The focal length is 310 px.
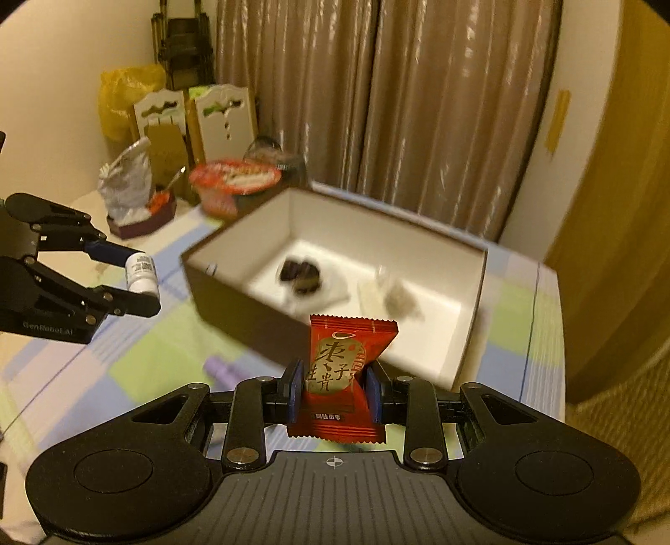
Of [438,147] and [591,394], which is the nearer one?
[591,394]

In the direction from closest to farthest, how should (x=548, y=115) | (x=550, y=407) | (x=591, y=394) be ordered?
(x=550, y=407), (x=591, y=394), (x=548, y=115)

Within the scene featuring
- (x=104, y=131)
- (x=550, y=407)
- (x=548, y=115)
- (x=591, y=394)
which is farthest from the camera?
(x=104, y=131)

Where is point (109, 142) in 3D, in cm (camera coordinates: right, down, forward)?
(-124.8, -81.6, 125.2)

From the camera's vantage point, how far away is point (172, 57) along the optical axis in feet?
4.162

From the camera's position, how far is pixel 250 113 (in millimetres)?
1234

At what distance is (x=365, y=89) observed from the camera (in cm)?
128.2

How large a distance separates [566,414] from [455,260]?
0.677 metres

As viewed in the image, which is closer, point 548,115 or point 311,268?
point 311,268

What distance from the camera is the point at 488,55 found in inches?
36.25

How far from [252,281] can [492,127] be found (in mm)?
1287

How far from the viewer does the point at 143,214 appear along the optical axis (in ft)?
3.341

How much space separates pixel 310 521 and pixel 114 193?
137.1 centimetres

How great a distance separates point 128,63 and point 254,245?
5.314 ft

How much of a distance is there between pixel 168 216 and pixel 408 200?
118.9cm

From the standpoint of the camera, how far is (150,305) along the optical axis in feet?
0.656

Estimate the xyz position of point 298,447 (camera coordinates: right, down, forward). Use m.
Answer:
(-0.038, 0.162, 0.295)

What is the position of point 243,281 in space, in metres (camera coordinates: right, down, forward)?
(-0.147, -0.014, 0.489)

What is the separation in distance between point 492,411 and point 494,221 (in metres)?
1.537

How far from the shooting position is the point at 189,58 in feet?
4.603

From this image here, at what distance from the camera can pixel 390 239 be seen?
0.475m

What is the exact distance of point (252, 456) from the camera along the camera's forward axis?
5.5 centimetres
